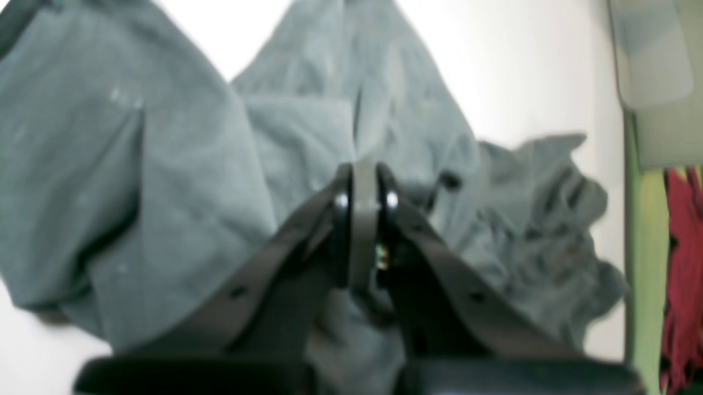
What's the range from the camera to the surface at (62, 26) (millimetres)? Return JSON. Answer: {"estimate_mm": 135}
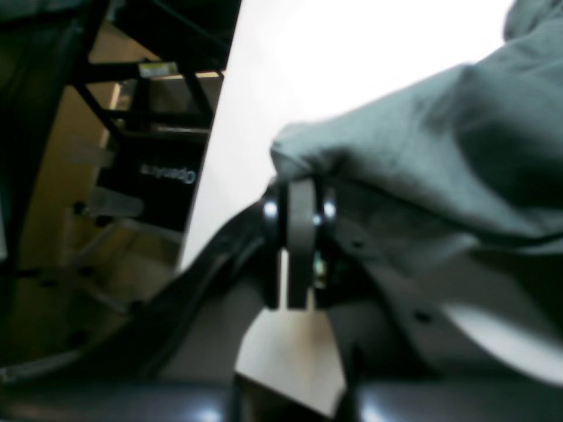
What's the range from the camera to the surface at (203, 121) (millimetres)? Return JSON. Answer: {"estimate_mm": 832}
